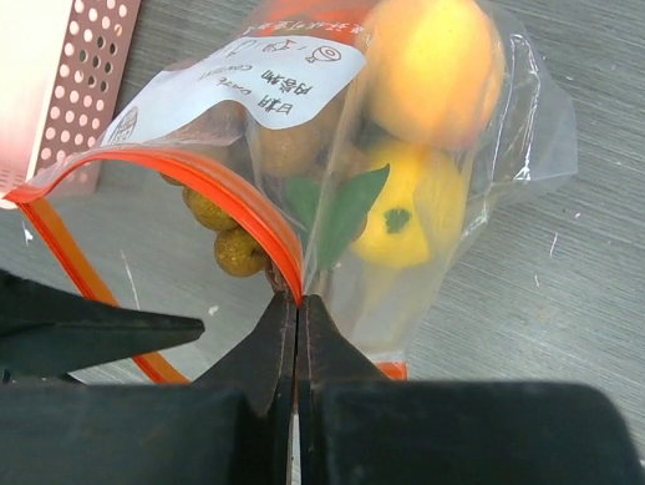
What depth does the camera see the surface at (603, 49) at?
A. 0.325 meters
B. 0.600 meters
A. 0.325 meters
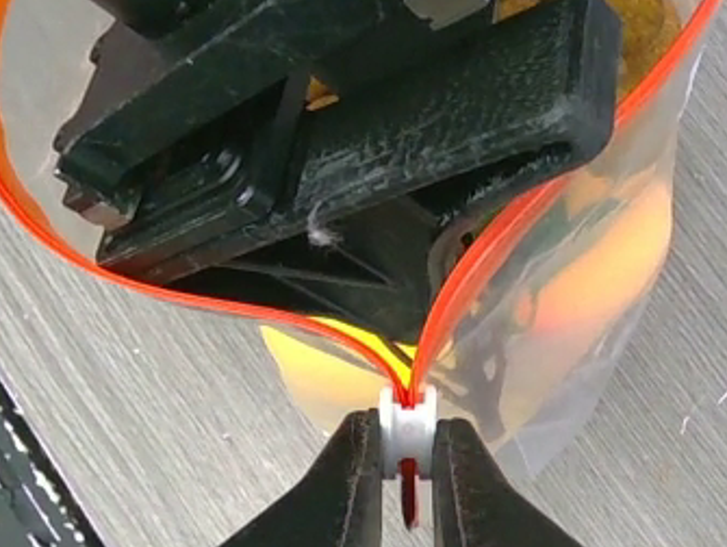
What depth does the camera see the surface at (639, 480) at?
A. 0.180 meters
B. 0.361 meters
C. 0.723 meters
B. 0.361 meters
